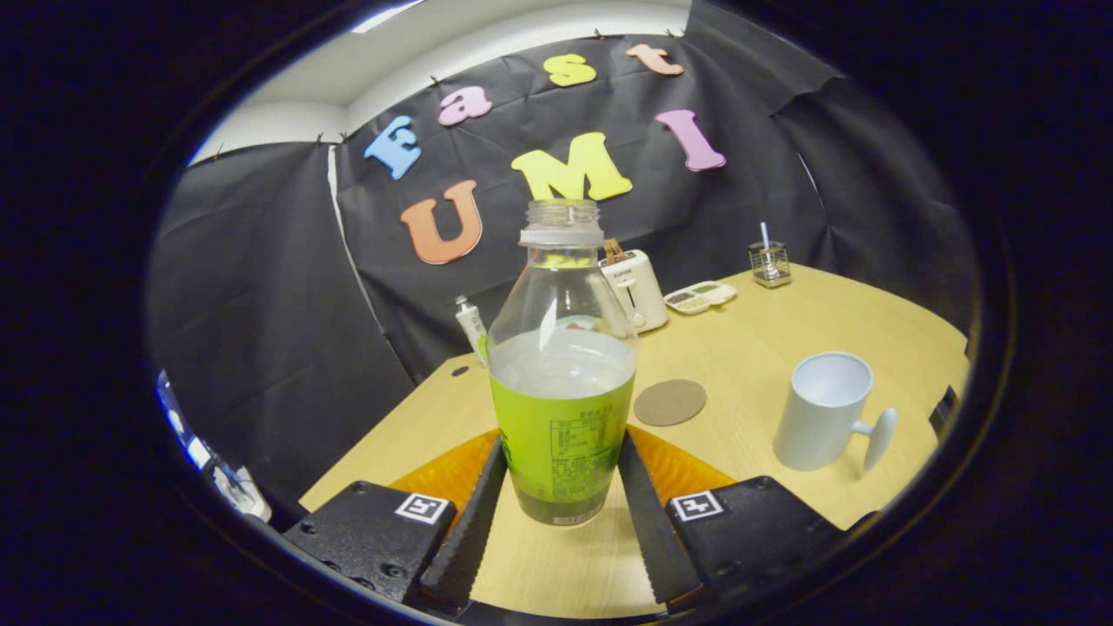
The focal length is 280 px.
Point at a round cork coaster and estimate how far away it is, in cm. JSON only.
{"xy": [670, 402], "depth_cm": 30.8}
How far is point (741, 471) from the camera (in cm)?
16.7
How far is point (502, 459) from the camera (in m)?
0.120
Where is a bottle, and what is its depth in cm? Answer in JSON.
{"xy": [562, 337], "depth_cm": 9.7}
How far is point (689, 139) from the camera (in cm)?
65.9
